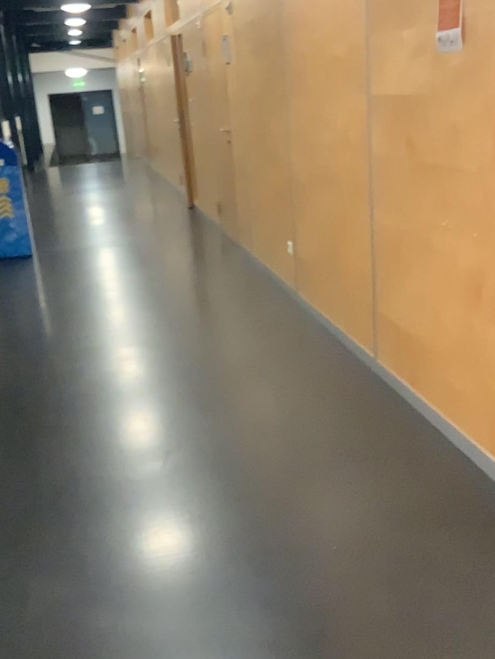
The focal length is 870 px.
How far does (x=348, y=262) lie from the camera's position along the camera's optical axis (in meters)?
4.42

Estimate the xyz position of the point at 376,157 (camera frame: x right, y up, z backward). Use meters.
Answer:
(0.57, 0.75, -3.82)

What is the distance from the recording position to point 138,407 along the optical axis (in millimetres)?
4101

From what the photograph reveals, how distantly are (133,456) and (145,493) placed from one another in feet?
1.19

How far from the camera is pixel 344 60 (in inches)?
162

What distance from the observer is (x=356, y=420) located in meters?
3.76

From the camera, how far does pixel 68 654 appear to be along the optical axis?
228cm

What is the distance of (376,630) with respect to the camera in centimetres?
227

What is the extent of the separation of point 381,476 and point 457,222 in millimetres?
969

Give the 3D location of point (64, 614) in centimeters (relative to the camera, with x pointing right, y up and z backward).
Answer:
(-53, -82, -247)

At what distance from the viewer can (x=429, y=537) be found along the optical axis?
2726mm

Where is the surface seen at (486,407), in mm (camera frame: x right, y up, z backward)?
(844, -278, -3038)

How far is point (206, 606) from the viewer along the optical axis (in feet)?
8.05

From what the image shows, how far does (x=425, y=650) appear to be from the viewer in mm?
2173

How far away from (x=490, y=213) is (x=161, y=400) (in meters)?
1.95

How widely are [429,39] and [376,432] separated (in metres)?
1.55
